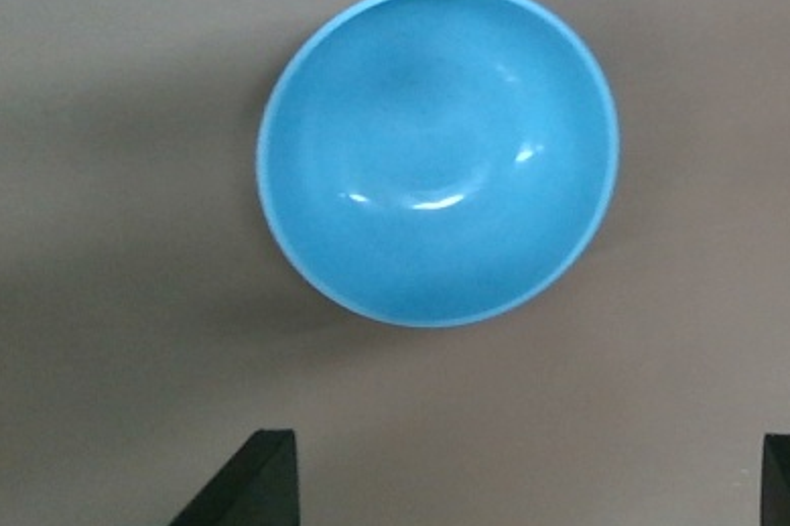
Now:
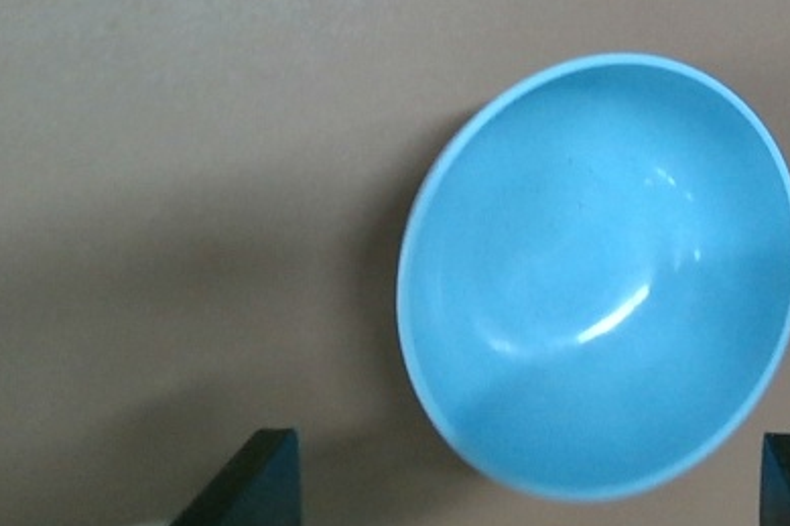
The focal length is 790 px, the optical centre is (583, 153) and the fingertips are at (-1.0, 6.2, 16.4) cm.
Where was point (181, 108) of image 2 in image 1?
[108, 4]
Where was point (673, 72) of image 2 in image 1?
out of view
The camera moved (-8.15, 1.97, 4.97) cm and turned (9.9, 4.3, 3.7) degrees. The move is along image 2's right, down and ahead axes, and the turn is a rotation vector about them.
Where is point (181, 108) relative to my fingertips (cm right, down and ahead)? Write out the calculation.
Match in image 1: (108, 4)
Lens distortion: small
Corrected for the turn = (108, 4) rotated by (-9.9, -4.3, -3.7) degrees = (26, 172)
Parallax in x = 26 − 181 = -155 px
Pixels from centre = 26 − 583 = -557 px
Depth = (focal length × move right − pixels from centre × move ahead) ÷ parallax = (790 × (-8.15) − (-557) × 4.97) ÷ (-155) = (-6438.5 − (-2768.29)) ÷ (-155) = -3670.21 ÷ (-155) = 23.7 cm
Right of the camera = (x − centre x) × depth ÷ focal length = (181 − 583) × 23.7 ÷ 790 = -12.1 cm
Down from the camera = (y − centre y) × depth ÷ focal length = (108 − 153) × 23.7 ÷ 790 = -1.4 cm
From the fingertips = (right, down, depth) − fingertips = (-12.1, -1.4, 23.7) − (-1.0, 6.2, 16.4) = (-11.1, -7.6, 7.3) cm
Between the fingers? no
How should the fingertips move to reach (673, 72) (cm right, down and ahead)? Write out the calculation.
Match in image 1: out of view, so can't triangulate
Depth by eye ≈ 23.7 cm
Right of the camera = (x − centre x) × depth ÷ focal length = (673 − 583) × 23.7 ÷ 790 = 2.7 cm
Down from the camera = (y − centre y) × depth ÷ focal length = (72 − 153) × 23.7 ÷ 790 = -2.4 cm
From the fingertips = (right, down, depth) − fingertips = (2.7, -2.4, 23.7) − (-1.0, 6.2, 16.4) = (3.7, -8.6, 7.3) cm
Between the fingers? no
